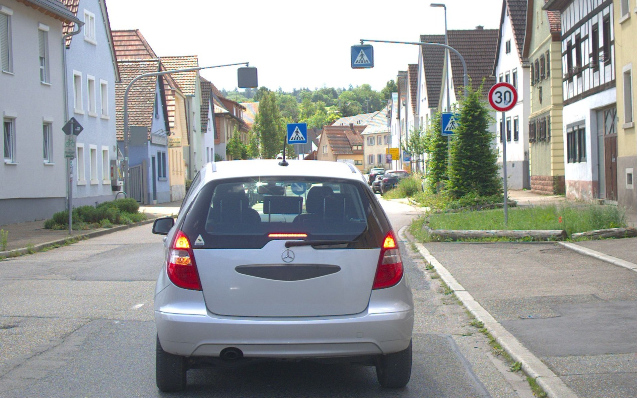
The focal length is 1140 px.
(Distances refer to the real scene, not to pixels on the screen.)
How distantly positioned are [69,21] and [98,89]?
4.59m

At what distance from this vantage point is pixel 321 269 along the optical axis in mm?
7319

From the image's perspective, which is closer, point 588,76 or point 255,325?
point 255,325

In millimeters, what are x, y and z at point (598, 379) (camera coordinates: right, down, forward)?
(2007, 1306, 8086)

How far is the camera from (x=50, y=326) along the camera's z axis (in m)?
11.1

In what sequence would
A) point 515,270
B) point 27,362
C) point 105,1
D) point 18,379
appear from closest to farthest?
point 18,379 → point 27,362 → point 515,270 → point 105,1

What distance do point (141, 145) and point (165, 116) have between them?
8.68 feet

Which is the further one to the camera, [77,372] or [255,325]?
[77,372]

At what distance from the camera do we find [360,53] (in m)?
41.4

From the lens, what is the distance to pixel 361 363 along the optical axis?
7.64m

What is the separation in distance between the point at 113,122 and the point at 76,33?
5890 millimetres

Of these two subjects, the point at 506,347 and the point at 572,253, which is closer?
the point at 506,347

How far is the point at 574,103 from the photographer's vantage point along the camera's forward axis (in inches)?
1782

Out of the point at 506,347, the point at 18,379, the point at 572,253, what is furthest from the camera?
the point at 572,253

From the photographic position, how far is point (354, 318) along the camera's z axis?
7353 millimetres

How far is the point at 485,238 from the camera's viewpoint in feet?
72.6

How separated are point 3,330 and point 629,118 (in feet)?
79.4

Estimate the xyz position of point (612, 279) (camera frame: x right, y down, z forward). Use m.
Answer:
(3.76, 1.07, 14.42)

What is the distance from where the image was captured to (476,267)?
17193mm

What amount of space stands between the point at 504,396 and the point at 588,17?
32.1m

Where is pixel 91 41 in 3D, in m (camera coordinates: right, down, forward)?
(-8.04, -5.46, 40.61)

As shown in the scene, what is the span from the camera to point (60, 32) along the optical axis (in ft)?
119

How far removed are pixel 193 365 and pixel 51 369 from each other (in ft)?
5.63
